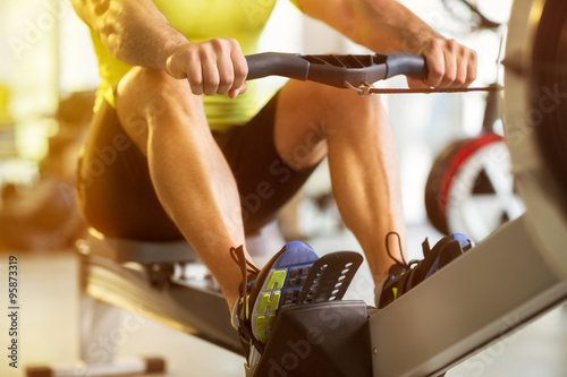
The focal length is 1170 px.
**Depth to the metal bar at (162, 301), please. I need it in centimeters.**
250.4 centimeters.

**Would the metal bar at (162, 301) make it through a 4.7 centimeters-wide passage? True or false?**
False

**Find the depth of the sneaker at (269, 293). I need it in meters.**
The depth is 1.957 meters.

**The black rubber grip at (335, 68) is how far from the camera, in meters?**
1.907 meters or so.

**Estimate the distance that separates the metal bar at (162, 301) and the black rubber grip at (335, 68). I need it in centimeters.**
Straight line: 81.7 centimeters.

